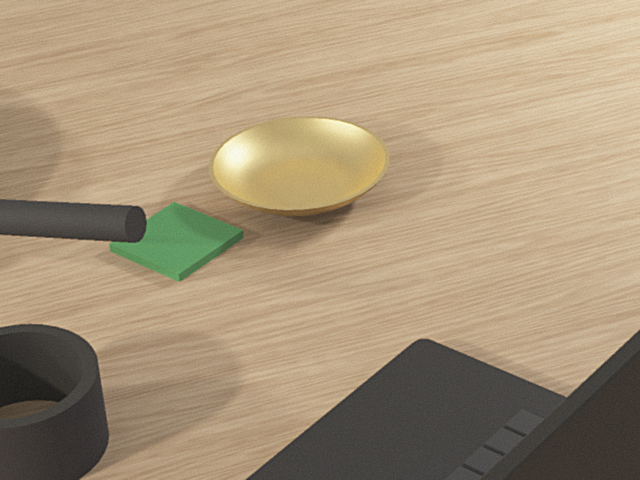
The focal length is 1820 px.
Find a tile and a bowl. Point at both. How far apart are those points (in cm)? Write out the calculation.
Tile: at (179, 242), depth ≈ 114.3 cm
Bowl: at (299, 165), depth ≈ 121.7 cm
Difference across the image ≈ 9.0 cm
Depth difference = 121.7 − 114.3 = 7.4 cm
Straight-line distance = √(difference across the image² + depth difference²) = √(9.0² + 7.4²) = 11.7 cm
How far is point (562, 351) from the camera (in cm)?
103.6
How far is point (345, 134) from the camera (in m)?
1.224
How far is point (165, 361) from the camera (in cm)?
105.0
